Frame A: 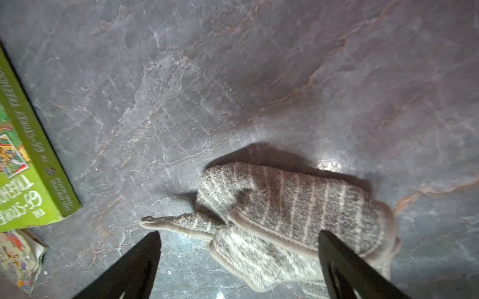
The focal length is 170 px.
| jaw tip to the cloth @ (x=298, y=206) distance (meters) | 0.058 |
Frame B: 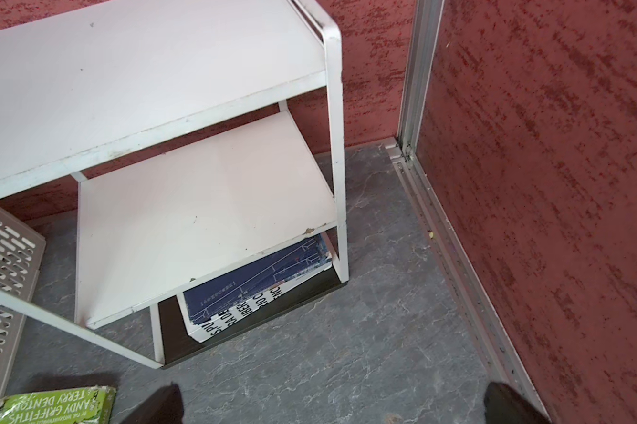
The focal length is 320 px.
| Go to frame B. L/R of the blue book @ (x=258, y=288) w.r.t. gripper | left |
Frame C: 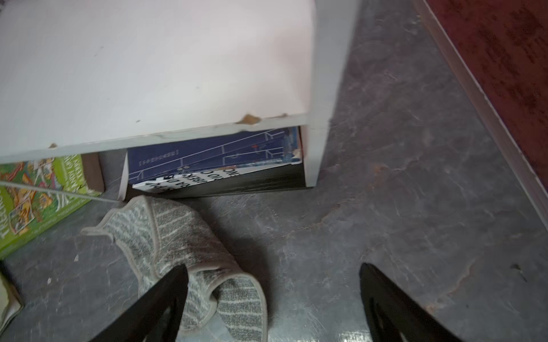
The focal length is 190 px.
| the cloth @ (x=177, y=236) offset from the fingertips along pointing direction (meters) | 0.106 |
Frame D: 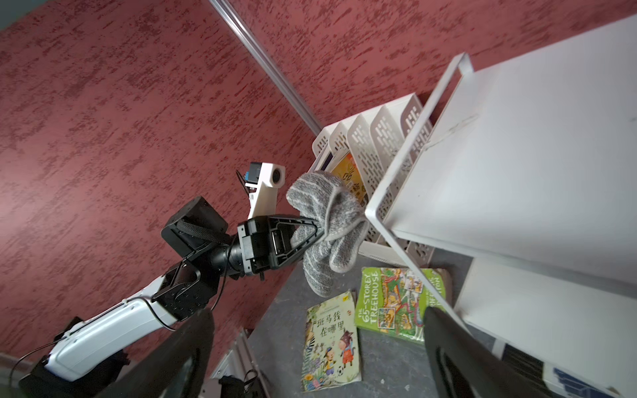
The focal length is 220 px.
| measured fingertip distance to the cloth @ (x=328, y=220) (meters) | 0.170 |
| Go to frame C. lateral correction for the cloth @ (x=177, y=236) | left |
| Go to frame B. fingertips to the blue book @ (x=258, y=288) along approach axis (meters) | 0.291 |
